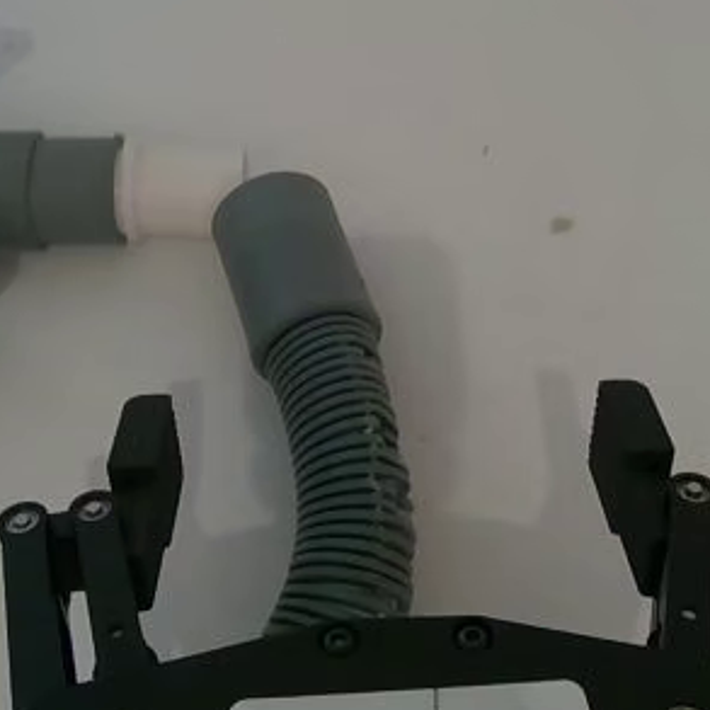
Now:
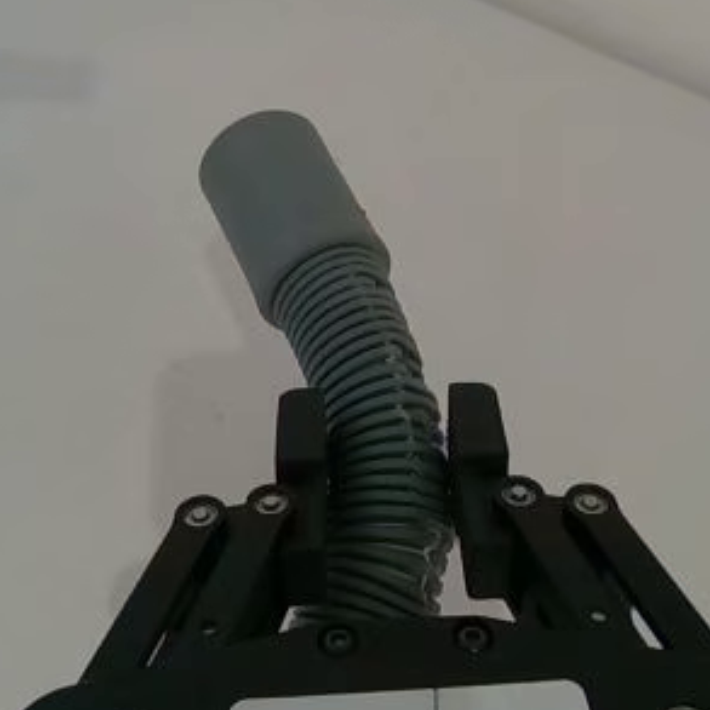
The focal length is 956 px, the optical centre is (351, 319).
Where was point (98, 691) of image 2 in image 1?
on the gripper
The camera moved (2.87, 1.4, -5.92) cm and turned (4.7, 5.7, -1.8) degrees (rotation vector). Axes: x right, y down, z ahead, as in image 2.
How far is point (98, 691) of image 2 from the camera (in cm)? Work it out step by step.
Match in image 1: it moves with the camera, so can't triangulate
Depth by eye ≈ 11.2 cm
